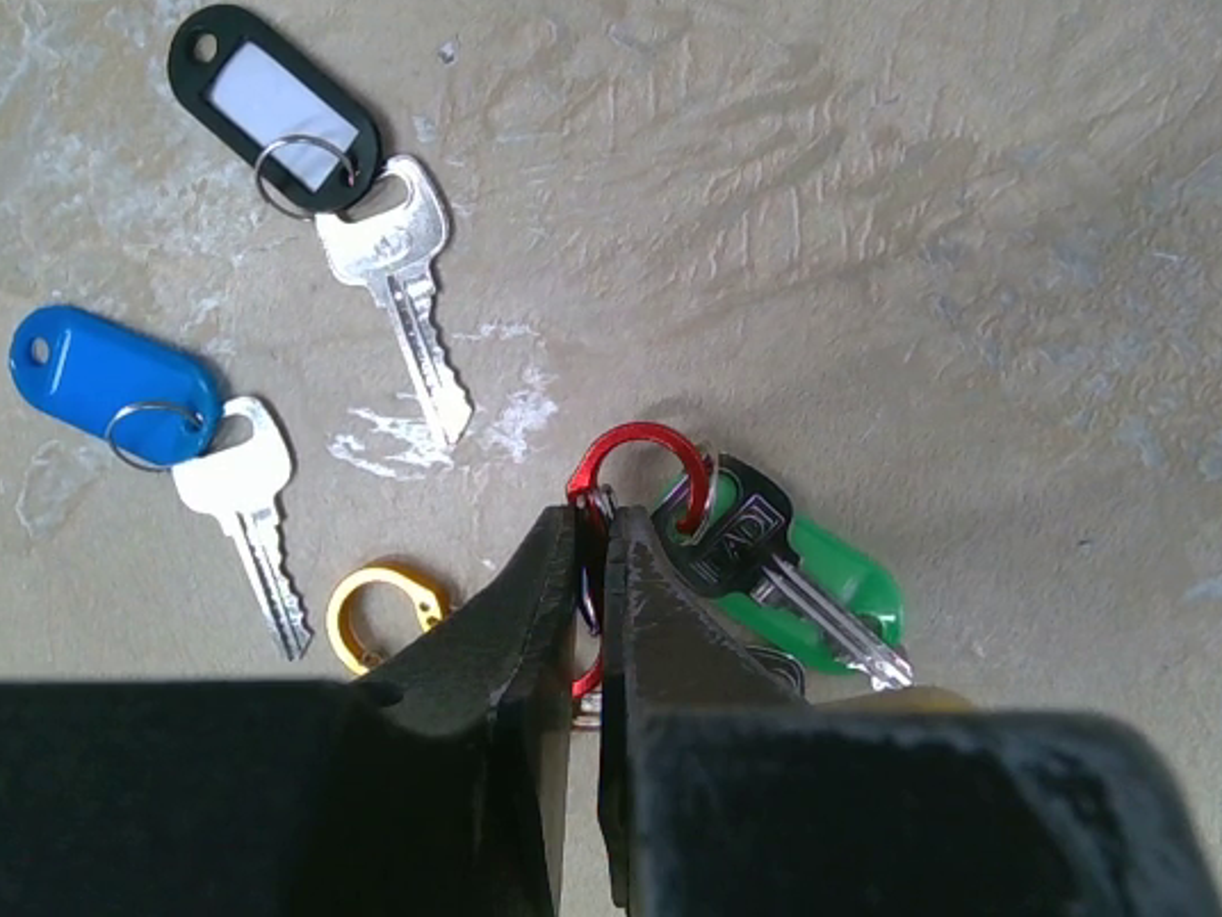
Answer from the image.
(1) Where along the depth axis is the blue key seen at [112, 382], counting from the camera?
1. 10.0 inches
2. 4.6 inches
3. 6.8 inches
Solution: 3. 6.8 inches
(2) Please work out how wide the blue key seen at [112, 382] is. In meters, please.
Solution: 0.023 meters.
